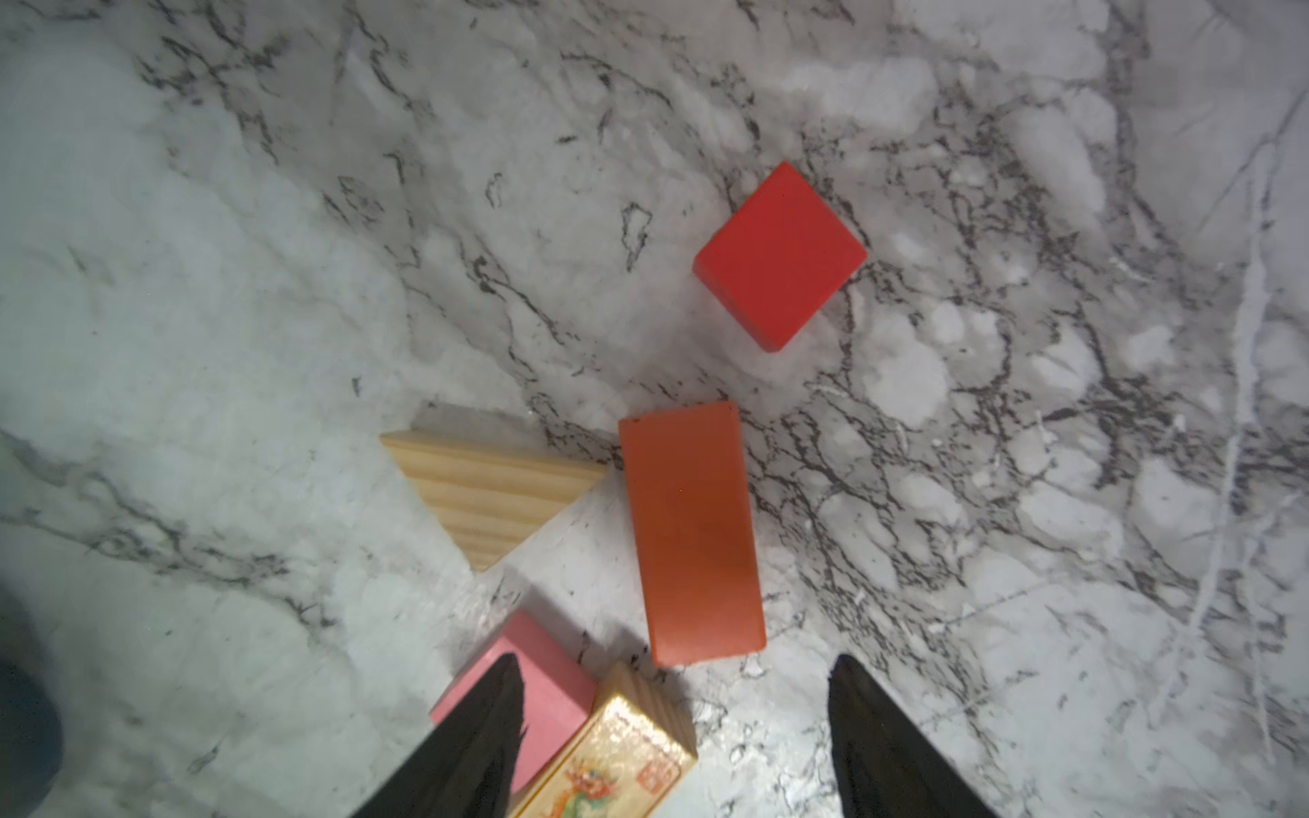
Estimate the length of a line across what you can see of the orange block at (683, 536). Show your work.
Real size ≈ 2.9 cm
Edges: (636, 543), (751, 526)
Apparent size = √((751 − 636)² + (543 − 526)²) = 116 px
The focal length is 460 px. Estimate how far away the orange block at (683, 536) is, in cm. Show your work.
Depth = focal length × real size ÷ apparent size = 460 × 2.9 ÷ 116 = 11.5 cm
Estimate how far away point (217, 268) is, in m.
0.12
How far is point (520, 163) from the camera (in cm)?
12.0
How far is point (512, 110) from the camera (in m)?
0.12
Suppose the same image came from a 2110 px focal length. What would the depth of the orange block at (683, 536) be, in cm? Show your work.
Depth = focal length × real size ÷ apparent size = 2110 × 2.9 ÷ 116 = 52.8 cm
